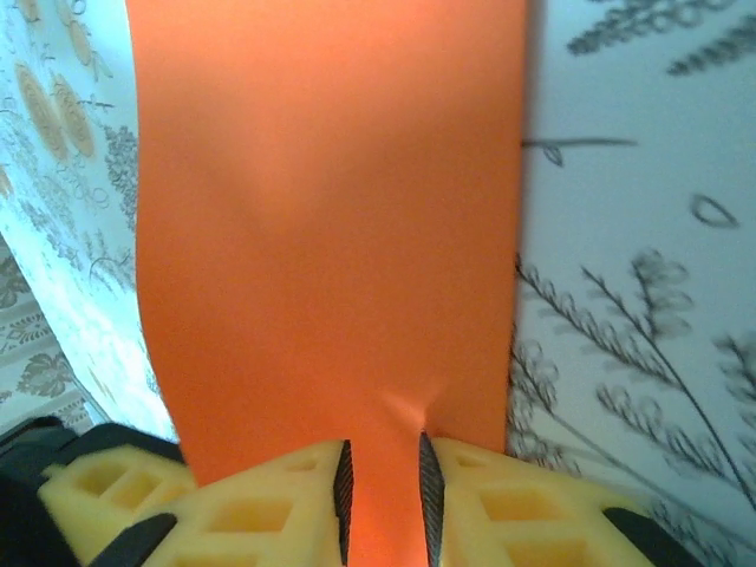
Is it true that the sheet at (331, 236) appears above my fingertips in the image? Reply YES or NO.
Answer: YES.
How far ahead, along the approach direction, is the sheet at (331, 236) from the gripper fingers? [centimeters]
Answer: 1.3 cm ahead.
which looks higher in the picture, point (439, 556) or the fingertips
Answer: The fingertips are higher in the picture.
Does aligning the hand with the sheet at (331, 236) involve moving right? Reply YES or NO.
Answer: NO.
